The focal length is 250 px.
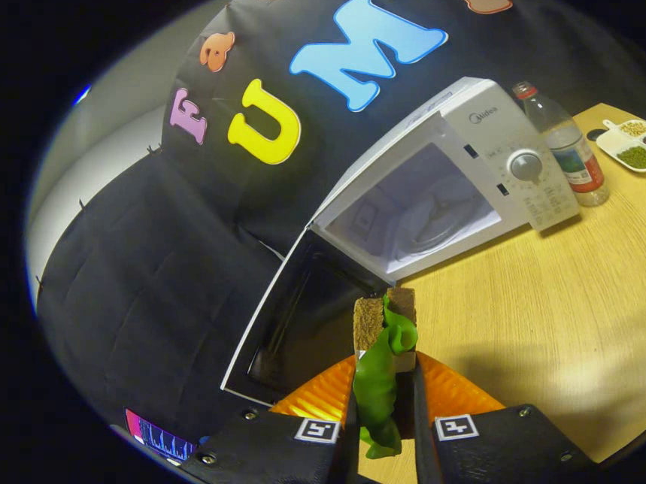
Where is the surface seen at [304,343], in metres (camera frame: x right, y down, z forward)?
(-0.033, 0.160, 0.318)

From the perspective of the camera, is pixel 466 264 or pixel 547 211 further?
pixel 466 264

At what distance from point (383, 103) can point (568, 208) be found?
19.80 inches

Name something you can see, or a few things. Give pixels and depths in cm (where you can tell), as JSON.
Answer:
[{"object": "sandwich", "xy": [383, 332], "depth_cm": 11.1}, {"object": "door", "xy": [289, 325], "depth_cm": 32.4}, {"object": "bottle", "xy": [569, 149], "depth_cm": 15.3}, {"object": "microwave", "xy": [471, 158], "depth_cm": 24.3}, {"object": "divided snack tray", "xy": [640, 146]}]

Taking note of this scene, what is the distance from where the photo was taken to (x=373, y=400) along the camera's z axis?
0.281 ft

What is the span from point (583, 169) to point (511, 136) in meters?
0.117

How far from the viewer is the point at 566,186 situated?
176mm

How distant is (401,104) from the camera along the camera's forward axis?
494 millimetres

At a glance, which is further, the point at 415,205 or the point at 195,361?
the point at 195,361

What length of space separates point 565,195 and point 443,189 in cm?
32.8

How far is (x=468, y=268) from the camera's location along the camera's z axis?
33.9 cm

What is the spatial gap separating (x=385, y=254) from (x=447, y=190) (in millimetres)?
218

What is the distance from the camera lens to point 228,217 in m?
1.192

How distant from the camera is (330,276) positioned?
414mm

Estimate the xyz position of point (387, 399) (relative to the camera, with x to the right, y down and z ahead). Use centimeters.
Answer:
(2.4, 8.1, 8.6)

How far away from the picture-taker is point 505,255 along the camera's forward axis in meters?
0.287

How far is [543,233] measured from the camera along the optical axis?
243 mm

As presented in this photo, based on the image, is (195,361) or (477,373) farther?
(195,361)
